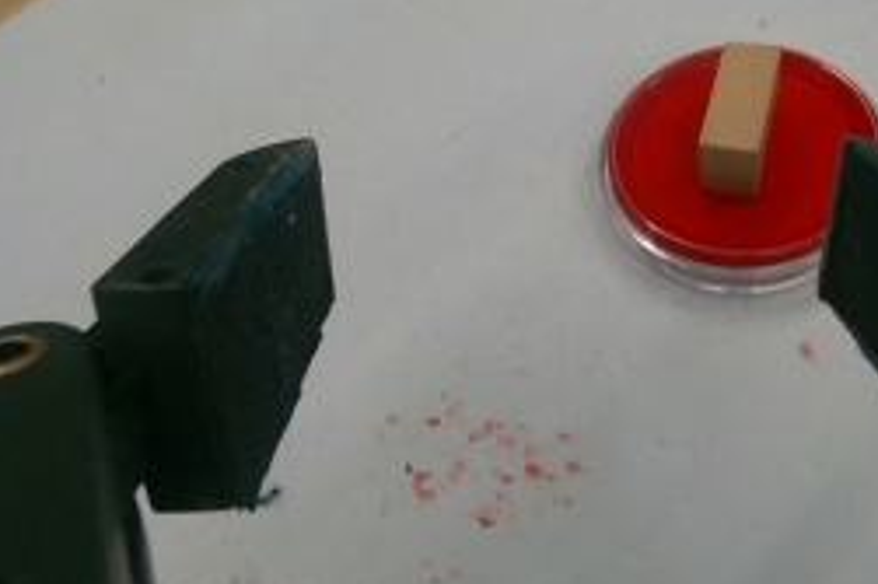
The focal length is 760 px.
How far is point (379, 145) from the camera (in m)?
0.261
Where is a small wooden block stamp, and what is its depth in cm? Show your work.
Location: (743, 120)
Opposite edges: (722, 194), (751, 43)
Span in the image = √((751 - 722)² + (194 - 43)²) = 154 px
Actual span ≈ 4.1 cm
Distance from the camera = focal length × actual span / span in the image = 760 × 4.1 / 154 = 20.2 cm
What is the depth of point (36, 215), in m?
0.278
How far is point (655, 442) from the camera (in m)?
0.189
